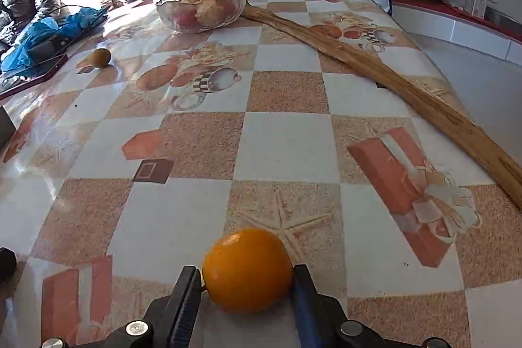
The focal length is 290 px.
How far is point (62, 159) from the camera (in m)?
0.200
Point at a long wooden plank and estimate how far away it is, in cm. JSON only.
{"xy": [470, 137], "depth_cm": 15.3}
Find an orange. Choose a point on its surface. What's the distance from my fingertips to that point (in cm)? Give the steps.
Where the fingertips would meet: at (247, 278), depth ~ 12.9 cm
Orange: at (248, 268), depth ~ 9.8 cm
Forward = object depth - fingertip depth = 9.8 - 12.9 = -3.1 cm
Right of the fingertips ~ 0.0 cm
Down from the fingertips ~ -1.2 cm
Total distance = sqrt(forward**2 + right**2 + down**2) = sqrt((-3.1)**2 + 0.0**2 + (-1.2)**2) = 3.3 cm
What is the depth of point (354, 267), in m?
0.128
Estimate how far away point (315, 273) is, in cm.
12.9
